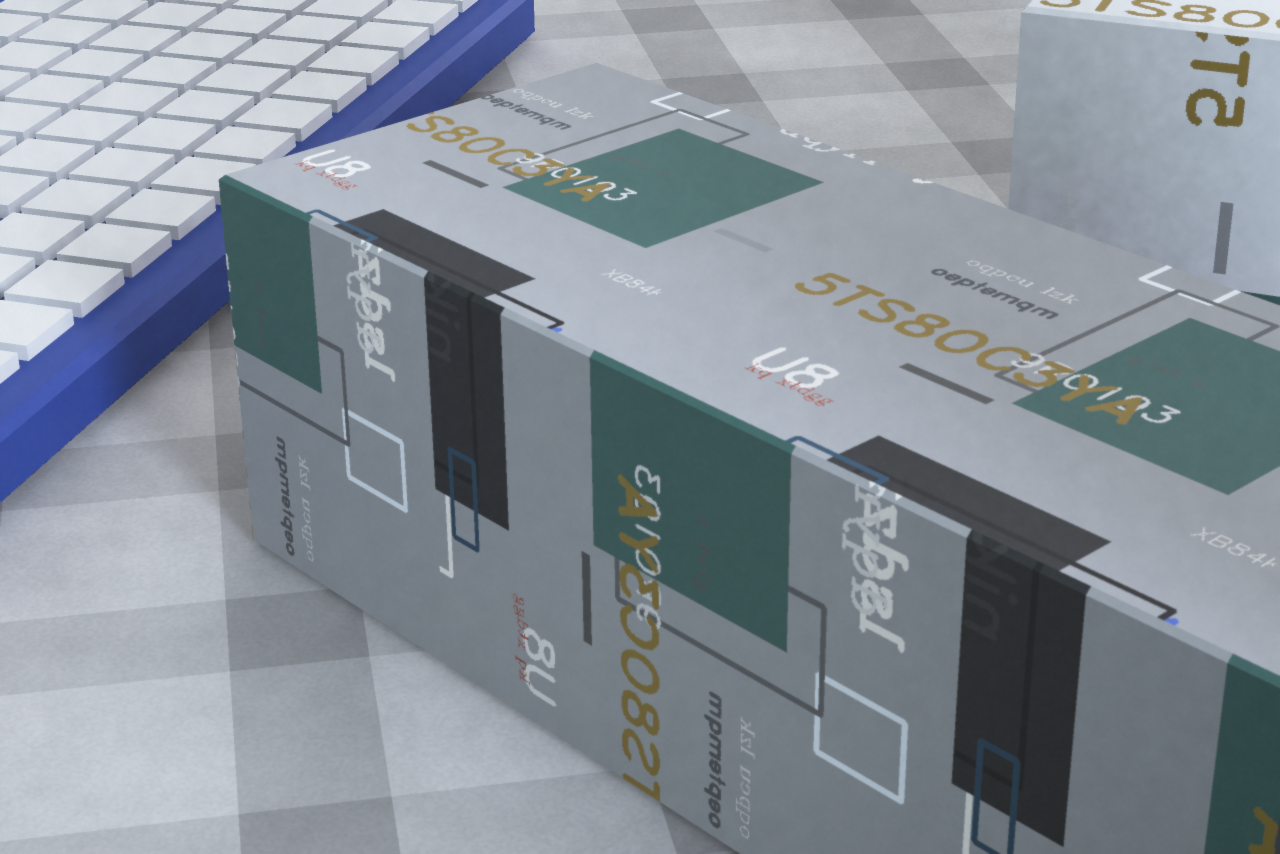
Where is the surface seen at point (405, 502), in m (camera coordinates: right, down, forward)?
(-0.035, 0.011, 0.355)

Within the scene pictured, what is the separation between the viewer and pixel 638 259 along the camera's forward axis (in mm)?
336

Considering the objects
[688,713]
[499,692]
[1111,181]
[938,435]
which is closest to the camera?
[938,435]

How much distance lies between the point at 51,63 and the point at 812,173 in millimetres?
263

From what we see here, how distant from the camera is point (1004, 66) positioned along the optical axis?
60.5 centimetres

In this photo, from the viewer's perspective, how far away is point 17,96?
54.1 cm

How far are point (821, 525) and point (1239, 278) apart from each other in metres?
0.120

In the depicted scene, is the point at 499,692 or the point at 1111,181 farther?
the point at 1111,181

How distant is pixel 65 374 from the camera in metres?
0.423

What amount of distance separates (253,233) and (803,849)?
0.418ft

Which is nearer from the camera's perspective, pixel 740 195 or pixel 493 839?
pixel 493 839

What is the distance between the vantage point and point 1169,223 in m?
0.376

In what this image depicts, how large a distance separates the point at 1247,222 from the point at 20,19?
1.105 ft

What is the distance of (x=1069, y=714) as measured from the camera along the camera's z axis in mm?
264

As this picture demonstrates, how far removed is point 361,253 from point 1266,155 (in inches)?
5.42

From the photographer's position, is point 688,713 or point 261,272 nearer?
point 688,713

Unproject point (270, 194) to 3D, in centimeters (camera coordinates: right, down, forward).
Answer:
(-5.5, -3.5, 35.8)

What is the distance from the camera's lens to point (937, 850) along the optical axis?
0.289 meters

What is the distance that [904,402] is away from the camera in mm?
296

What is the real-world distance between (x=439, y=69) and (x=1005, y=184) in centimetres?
13.7

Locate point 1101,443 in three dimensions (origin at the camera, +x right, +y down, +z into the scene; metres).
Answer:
(0.055, 0.002, 0.286)

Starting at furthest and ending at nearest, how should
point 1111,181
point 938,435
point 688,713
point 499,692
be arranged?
point 1111,181
point 499,692
point 688,713
point 938,435

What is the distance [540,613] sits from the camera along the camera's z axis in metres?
0.338
